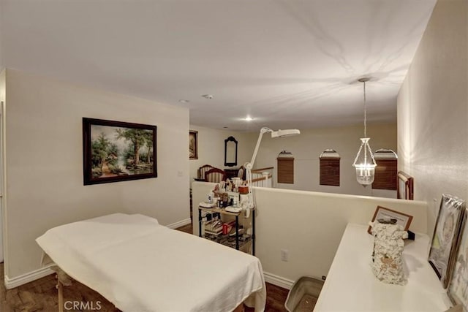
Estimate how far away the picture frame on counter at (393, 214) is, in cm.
164.7
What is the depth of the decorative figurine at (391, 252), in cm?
109.4
